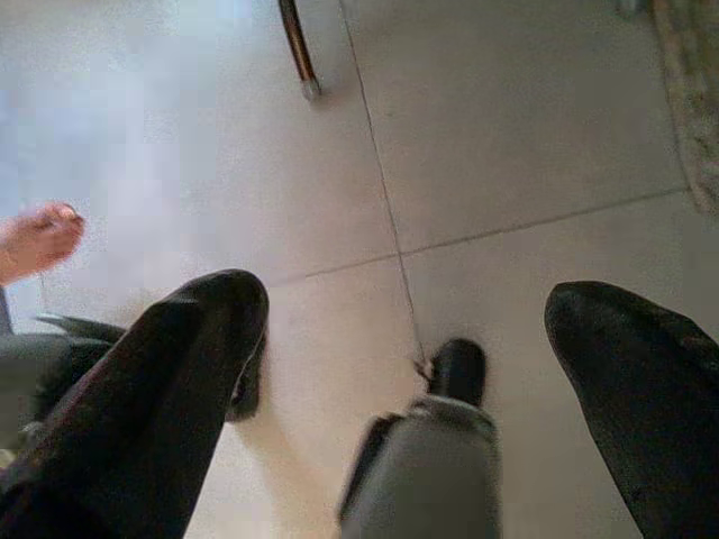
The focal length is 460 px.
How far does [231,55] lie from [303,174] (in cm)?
20.6

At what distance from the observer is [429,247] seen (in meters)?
0.599

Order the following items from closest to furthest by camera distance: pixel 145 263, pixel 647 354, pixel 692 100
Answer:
1. pixel 647 354
2. pixel 692 100
3. pixel 145 263

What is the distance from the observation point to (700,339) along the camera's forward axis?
0.070 metres

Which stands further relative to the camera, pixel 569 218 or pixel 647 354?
pixel 569 218

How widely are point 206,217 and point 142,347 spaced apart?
0.636m

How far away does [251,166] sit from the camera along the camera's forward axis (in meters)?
0.649

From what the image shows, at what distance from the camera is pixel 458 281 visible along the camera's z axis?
1.938ft

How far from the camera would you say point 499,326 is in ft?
1.902

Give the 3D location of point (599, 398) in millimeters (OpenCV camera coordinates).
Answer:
(45, 25, 85)

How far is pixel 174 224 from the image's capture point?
677 millimetres

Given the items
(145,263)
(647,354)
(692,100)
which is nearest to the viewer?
(647,354)

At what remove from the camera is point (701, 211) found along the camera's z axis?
20.68 inches

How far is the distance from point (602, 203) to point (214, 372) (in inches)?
22.77

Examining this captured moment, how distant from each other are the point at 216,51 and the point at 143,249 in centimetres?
31.4

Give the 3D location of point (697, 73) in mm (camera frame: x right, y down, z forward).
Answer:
(379, -217, 512)

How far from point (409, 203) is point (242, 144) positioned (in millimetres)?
257

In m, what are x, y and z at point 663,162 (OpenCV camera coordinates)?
(0.356, -0.121, 0.533)

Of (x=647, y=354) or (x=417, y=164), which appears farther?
(x=417, y=164)

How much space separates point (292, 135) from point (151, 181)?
23.5 cm

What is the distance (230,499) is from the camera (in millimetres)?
669

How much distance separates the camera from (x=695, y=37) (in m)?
0.511
